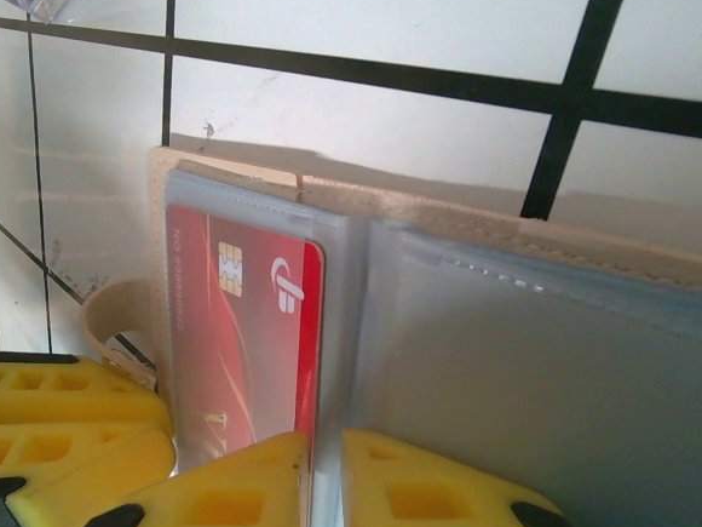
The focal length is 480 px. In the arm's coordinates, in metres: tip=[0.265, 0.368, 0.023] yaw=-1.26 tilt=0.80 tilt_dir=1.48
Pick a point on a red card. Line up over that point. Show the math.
Red card: pixel (246, 284)
Going straight down, the gripper lands at: (329, 451)
Error right in the picture ≈ -0.020 m
Error up in the picture ≈ 0.032 m
Picture right, in the arm's axes = (cos(yaw), sin(yaw)) = (cos(-1.26), sin(-1.26)) = (0.306, -0.952)
Picture up, in the arm's axes = (-sin(yaw), cos(yaw)) = (0.952, 0.306)
Move = error right × picture right + error up × picture up = -0.020 × (0.306, -0.952) + 0.032 × (0.952, 0.306) = (0.024, 0.029) m
Target = tip + move = (0.265, 0.368) + (0.024, 0.029) = (0.289, 0.397) m
Length of the move = √(0.024² + 0.029²) = 0.038 m
Already lined up (within 0.02 m)? 0.038 ≥ 0.02, so no
